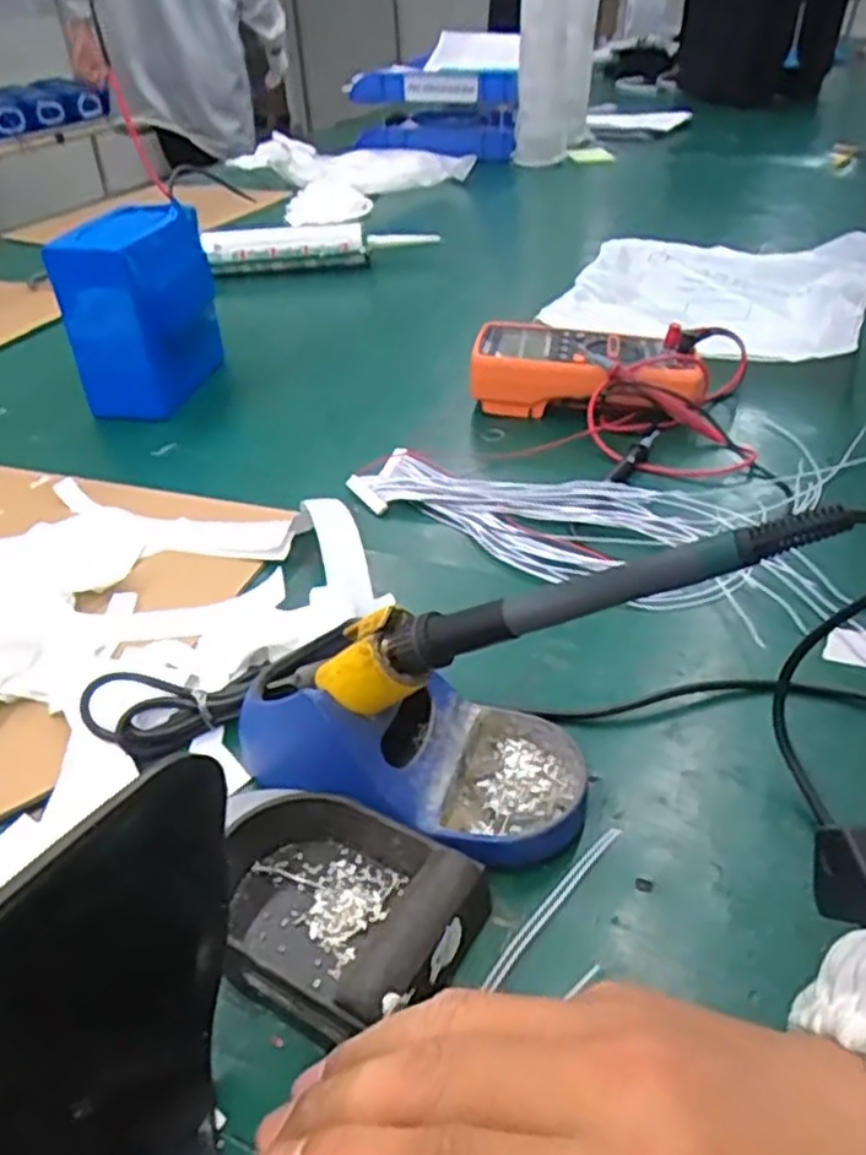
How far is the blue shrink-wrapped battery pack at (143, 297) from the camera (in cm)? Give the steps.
Edges: (110, 212), (172, 415)
True span: about 18.7 cm
Span in the image = sqrt((172 - 110)^2 + (415 - 212)^2) = 212 px
Focal length: about 820 px
Depth = focal length * true span / span in the image = 820 * 18.7 / 212 = 72.3 cm
